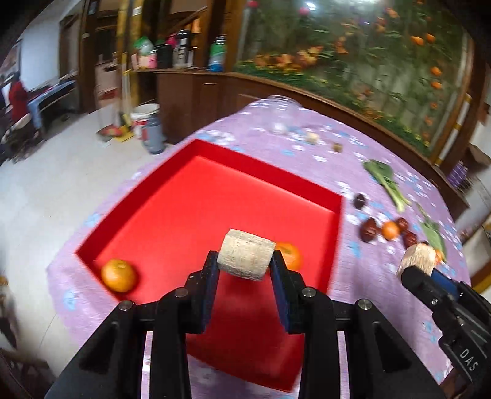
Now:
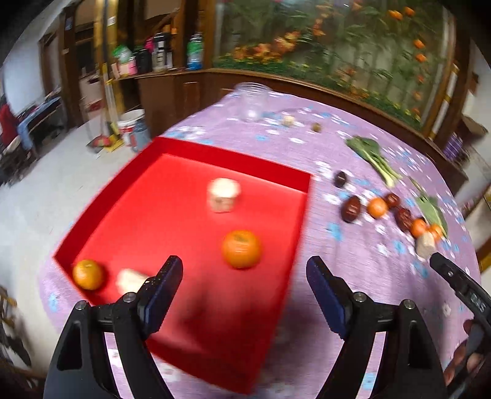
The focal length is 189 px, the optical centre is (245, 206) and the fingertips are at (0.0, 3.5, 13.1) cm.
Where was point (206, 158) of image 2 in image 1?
[239, 165]
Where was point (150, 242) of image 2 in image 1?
[184, 245]
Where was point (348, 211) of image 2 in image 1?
[367, 232]
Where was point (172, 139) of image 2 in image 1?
[205, 142]
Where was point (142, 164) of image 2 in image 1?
[176, 163]
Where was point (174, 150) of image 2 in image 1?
[207, 153]
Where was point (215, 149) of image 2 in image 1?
[249, 158]
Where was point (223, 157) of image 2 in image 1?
[256, 167]
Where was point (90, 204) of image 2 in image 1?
[121, 201]
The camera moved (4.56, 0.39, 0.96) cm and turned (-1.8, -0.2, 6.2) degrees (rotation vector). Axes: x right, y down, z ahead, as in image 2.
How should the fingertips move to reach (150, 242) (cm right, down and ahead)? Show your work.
Match in image 1: (184, 245)
Lens distortion: too large to triangulate
Depth ~ 18.4 cm
Right of the camera ~ -10.3 cm
Down from the camera ~ 3.8 cm
From the fingertips = (right, down, depth) - fingertips = (-10.3, 3.8, 18.4) - (0.0, 3.5, 13.1) = (-10.3, 0.3, 5.3) cm
Is that point where the fingertips would close? no
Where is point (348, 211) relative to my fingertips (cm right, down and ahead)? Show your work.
Match in image 1: (367, 232)
Lens distortion: too large to triangulate
Depth ~ 22.6 cm
Right of the camera ~ 13.9 cm
Down from the camera ~ 0.6 cm
From the fingertips = (right, down, depth) - fingertips = (13.9, 0.6, 22.6) - (0.0, 3.5, 13.1) = (13.9, -2.9, 9.5) cm
Is that point where the fingertips would close? no
